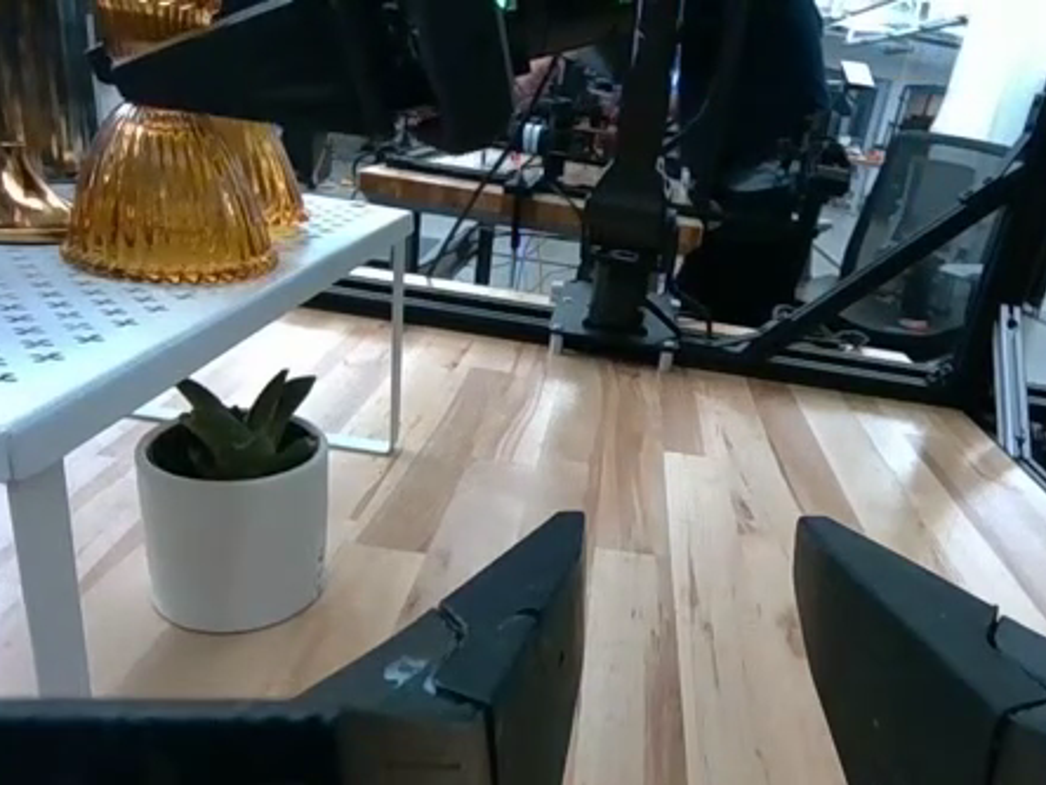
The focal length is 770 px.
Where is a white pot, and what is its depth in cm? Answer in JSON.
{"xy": [234, 531], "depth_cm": 31.6}
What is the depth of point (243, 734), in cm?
3.5
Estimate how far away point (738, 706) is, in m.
0.34
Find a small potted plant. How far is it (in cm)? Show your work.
Pixel: (229, 460)
Opposite edges: (228, 405), (245, 631)
Apparent size = √((245 - 228)² + (631 - 405)²) = 227 px
True size ≈ 9.9 cm
Depth = focal length × true size / apparent size = 770 × 9.9 / 227 = 33.6 cm
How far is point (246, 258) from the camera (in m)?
0.28
